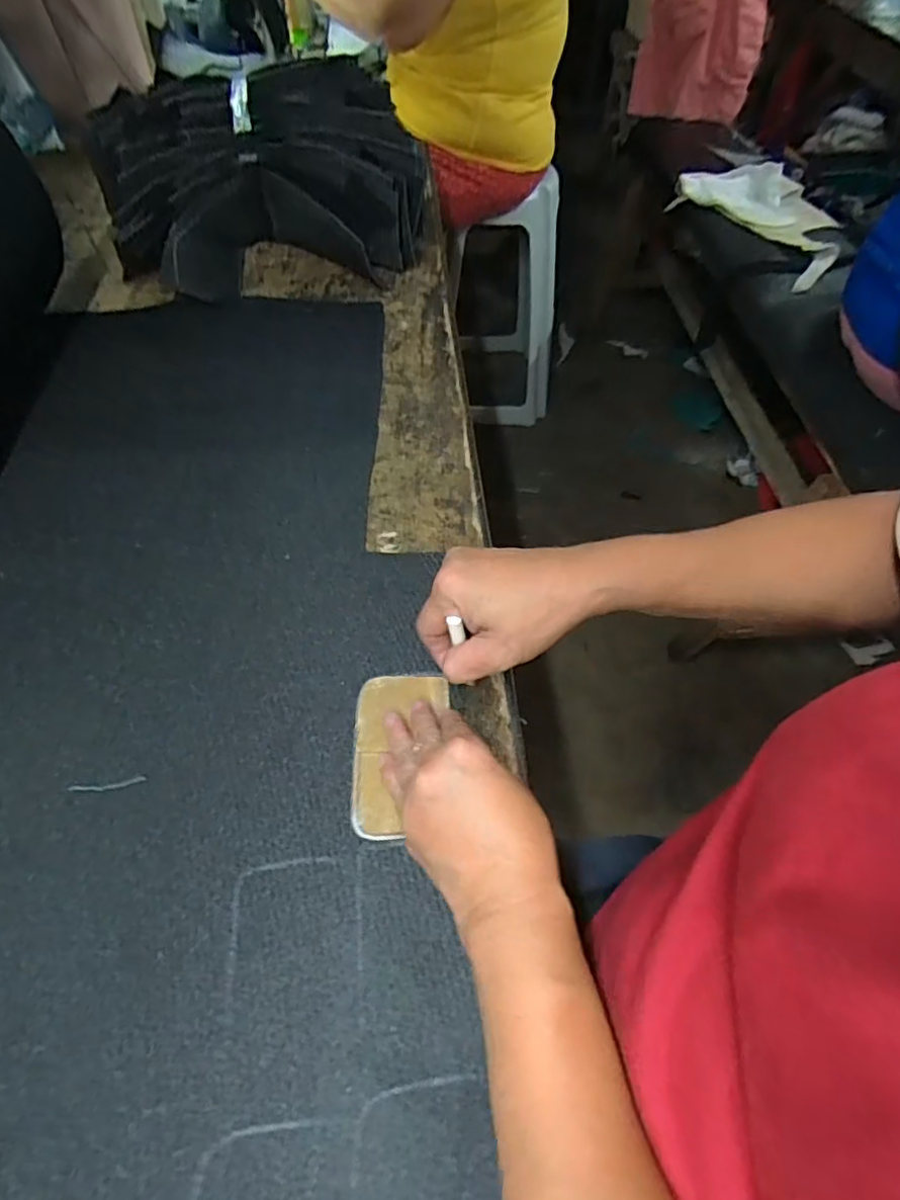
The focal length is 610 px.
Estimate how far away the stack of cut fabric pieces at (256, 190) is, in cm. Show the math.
Endpoints: (95, 177), (428, 177)
True size ~ 39.6 cm
Apparent size = 428 - 95 = 333 px
Distance = focal length * true size / apparent size = 610 * 39.6 / 333 = 72.5 cm
